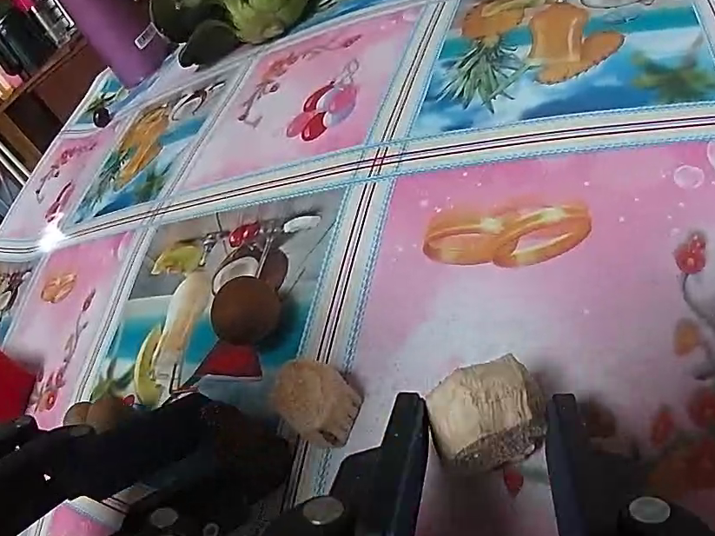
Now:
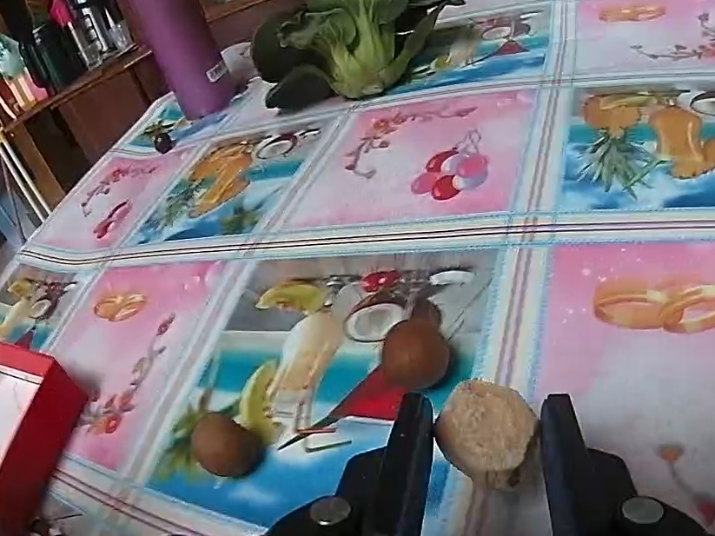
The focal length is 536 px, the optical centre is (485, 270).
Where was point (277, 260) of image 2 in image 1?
[170, 224]
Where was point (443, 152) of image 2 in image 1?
[321, 88]
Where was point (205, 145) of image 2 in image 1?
[134, 114]
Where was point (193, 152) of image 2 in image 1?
[124, 123]
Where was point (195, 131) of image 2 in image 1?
[130, 100]
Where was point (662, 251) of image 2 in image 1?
[508, 171]
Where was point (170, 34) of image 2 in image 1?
[96, 11]
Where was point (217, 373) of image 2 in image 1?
[120, 342]
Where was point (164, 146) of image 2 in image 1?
[102, 120]
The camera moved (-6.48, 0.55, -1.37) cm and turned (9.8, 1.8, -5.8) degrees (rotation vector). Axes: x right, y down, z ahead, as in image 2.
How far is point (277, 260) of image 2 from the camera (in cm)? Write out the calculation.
Match in image 1: (170, 224)
Lens distortion: too large to triangulate
Depth ~ 25.1 cm
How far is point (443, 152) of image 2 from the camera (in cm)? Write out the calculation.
Match in image 1: (321, 88)
Lens distortion: too large to triangulate
Depth ~ 28.9 cm
